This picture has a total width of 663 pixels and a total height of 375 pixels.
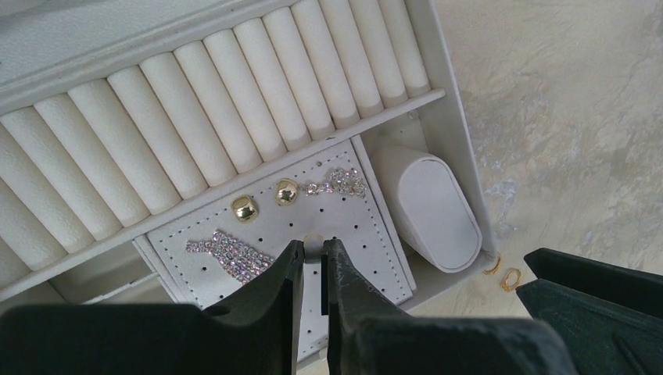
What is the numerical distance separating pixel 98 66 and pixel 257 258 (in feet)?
0.332

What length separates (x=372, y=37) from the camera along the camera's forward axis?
0.158 m

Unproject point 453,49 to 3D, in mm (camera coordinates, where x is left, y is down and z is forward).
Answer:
(-85, -102, 242)

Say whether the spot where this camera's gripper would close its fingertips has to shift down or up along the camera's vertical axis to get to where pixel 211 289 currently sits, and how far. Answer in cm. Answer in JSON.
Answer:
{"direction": "down", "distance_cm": 2.1}

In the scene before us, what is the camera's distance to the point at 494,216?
29.2 centimetres

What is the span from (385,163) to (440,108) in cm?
4.0

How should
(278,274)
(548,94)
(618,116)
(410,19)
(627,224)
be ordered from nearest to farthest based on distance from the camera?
(278,274)
(410,19)
(548,94)
(618,116)
(627,224)

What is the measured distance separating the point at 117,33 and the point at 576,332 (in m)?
0.217

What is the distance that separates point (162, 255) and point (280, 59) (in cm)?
10.2

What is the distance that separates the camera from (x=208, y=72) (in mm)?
142

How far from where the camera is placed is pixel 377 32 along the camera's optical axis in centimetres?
15.7

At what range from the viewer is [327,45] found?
153 millimetres

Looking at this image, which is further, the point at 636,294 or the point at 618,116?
the point at 618,116

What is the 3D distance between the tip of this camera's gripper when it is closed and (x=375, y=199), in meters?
0.041

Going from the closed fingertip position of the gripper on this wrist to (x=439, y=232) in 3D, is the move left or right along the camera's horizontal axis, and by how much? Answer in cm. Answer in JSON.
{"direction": "right", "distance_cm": 6.1}

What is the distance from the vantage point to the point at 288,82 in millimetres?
154

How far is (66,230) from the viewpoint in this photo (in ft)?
0.467

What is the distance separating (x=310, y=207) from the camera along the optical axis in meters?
0.163

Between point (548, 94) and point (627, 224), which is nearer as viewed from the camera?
point (548, 94)

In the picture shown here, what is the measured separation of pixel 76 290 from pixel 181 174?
0.093 meters

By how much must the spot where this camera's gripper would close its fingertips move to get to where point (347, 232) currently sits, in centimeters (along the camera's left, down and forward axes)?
(-1.3, -0.4, 2.3)

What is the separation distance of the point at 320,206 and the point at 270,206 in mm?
25

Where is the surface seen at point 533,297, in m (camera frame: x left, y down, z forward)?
(-0.088, 0.048, 0.149)

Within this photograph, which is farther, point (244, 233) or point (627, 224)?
point (627, 224)

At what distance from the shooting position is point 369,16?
0.508ft

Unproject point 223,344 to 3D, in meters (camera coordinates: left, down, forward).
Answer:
(0.014, 0.020, 0.042)

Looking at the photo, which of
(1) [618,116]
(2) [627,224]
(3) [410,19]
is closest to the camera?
(3) [410,19]
